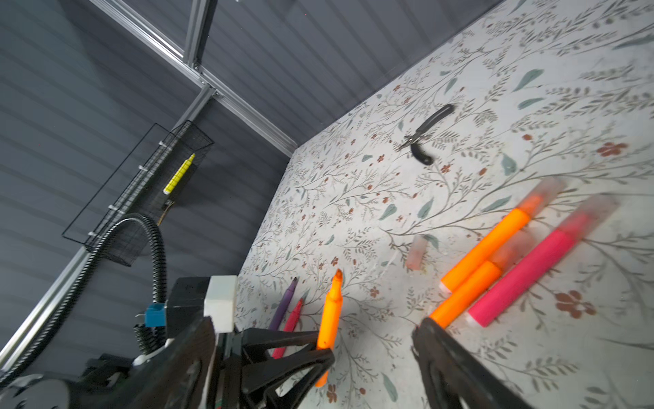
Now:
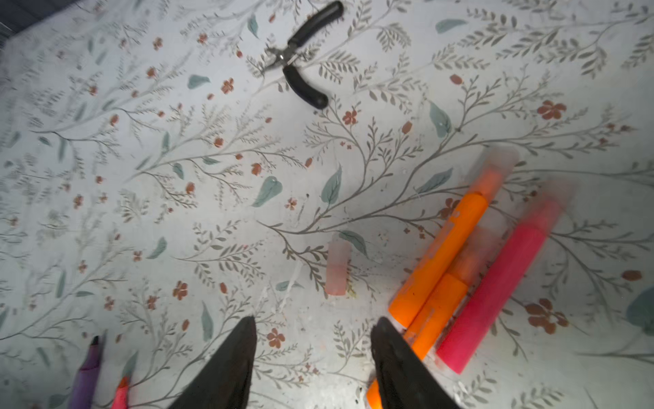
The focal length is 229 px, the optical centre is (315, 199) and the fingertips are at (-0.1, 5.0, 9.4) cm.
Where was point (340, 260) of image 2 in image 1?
[420, 251]
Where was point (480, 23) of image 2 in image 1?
[556, 96]
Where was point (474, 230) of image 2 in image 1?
[513, 235]
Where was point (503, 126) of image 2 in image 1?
[561, 164]
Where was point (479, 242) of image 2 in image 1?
[516, 242]
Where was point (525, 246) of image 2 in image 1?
[550, 244]
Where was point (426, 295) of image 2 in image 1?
[468, 273]
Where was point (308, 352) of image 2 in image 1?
[390, 302]
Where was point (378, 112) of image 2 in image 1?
[465, 163]
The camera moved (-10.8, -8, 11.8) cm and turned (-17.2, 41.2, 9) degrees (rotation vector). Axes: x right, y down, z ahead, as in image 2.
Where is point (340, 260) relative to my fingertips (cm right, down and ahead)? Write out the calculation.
In image 1: (420, 251)
Lens distortion: small
With the camera's turn undone = (420, 251) rotated by (17.2, -41.2, -9) degrees = (247, 175)
Shift in x = 247 - 340 = -93 px
Pixels from centre = 247 - 315 = -68 px
Depth = (focal length * move right - pixels from centre * move ahead) / shift = (229 * (-10.8) - (-68) * 11.8) / (-93) = (-2473.2 - (-802.4)) / (-93) = -1670.8 / (-93) = 18.0 cm
Right of the camera ~ 2.0 cm
Down from the camera ~ 4.4 cm
Offset = (right, down, depth) - fingertips = (2.0, 4.4, 18.0) - (-0.1, 5.0, 9.4) = (2.1, -0.6, 8.6) cm
Is that point where the fingertips would close? no
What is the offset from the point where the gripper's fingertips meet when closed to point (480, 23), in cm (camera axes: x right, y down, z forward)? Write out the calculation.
In image 1: (556, 96)
Lens distortion: small
With the camera's turn undone = (556, 96) rotated by (17.2, -41.2, -9) degrees = (333, 31)
Shift in x = 333 - 480 = -147 px
Pixels from centre = 333 - 315 = 18 px
Depth = (focal length * move right - pixels from centre * move ahead) / shift = (229 * (-10.8) - 18 * 11.8) / (-147) = (-2473.2 - 212.4) / (-147) = -2685.6 / (-147) = 18.3 cm
Right of the camera ~ 13.3 cm
Down from the camera ~ -13.3 cm
Offset = (right, down, depth) - fingertips = (13.3, -13.3, 18.3) - (-0.1, 5.0, 9.4) = (13.4, -18.3, 8.9) cm
Is that point where the fingertips would close? no
